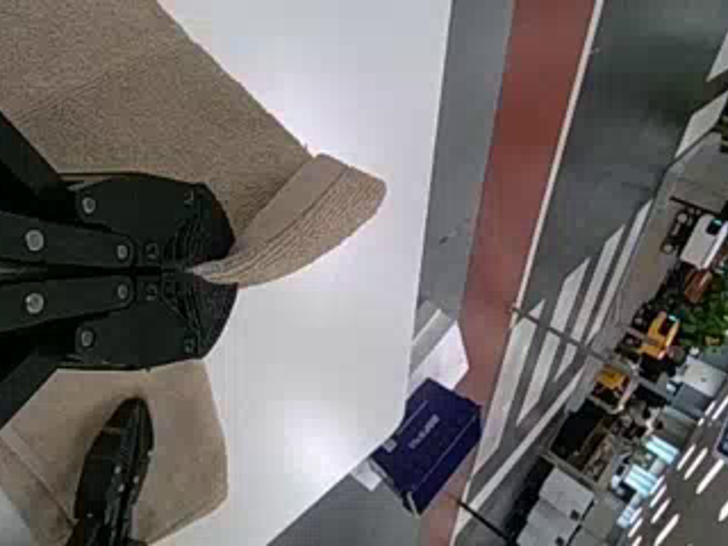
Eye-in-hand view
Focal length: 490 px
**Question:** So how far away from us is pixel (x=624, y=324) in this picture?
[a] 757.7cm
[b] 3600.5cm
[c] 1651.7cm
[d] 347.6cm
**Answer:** a

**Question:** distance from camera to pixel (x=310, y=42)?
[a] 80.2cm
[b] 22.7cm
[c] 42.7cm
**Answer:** c

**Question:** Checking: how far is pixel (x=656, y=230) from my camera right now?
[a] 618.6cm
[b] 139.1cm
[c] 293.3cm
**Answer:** a

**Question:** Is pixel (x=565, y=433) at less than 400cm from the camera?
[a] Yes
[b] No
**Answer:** b

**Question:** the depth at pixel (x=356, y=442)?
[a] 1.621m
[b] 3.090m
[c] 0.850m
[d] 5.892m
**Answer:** c

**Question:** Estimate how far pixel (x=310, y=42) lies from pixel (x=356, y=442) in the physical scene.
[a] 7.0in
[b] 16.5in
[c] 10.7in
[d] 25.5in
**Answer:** d

